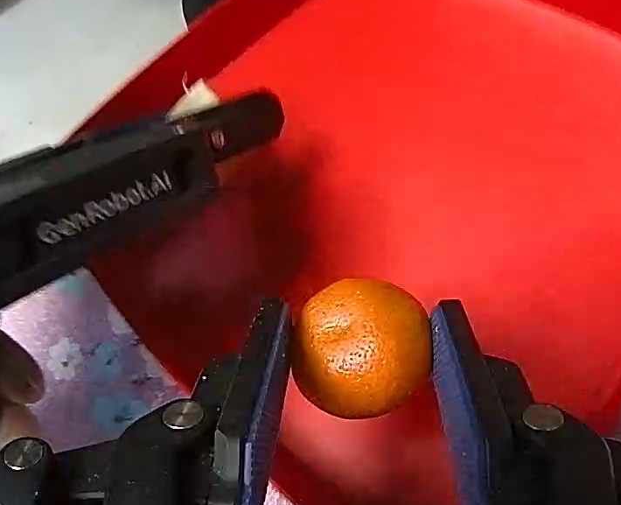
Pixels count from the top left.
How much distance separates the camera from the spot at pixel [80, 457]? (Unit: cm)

7.7

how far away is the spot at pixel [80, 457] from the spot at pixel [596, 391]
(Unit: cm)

14.2

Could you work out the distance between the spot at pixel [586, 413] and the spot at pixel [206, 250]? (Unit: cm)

15.1

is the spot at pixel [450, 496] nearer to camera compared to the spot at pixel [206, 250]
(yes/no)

Yes.

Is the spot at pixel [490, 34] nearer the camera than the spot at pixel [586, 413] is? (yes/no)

No.

